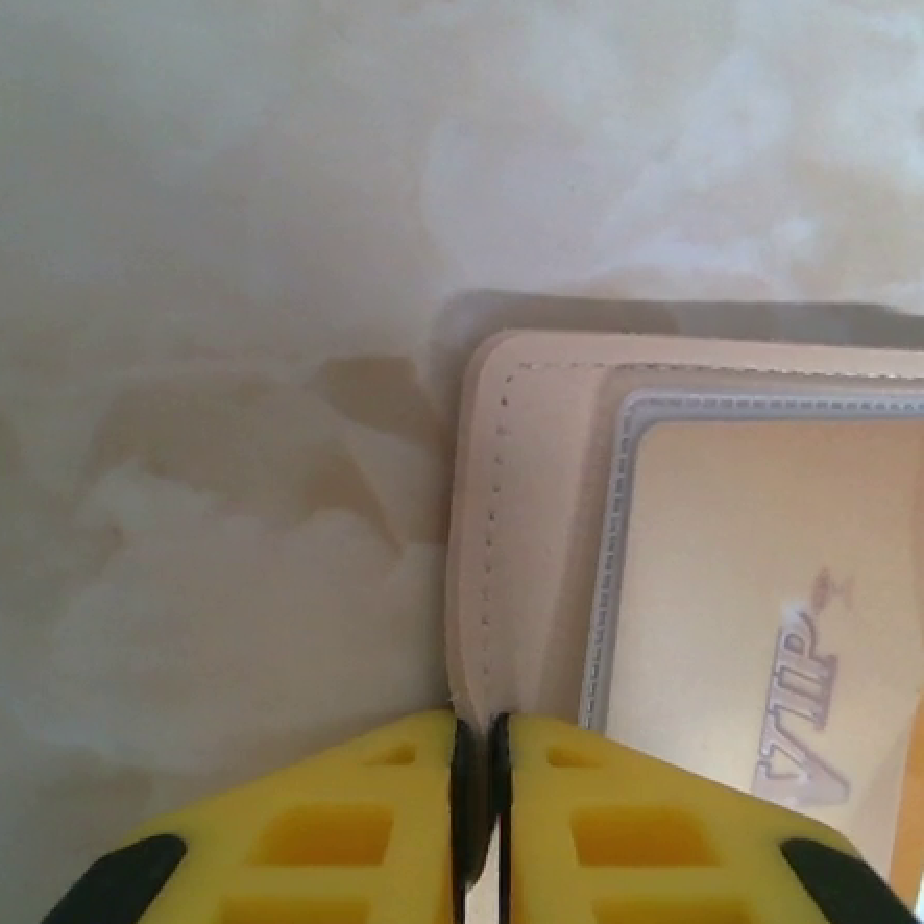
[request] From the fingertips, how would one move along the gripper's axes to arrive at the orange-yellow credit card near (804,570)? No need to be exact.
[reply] Estimate: 4 centimeters to the right, 1 centimeter up and 2 centimeters forward.
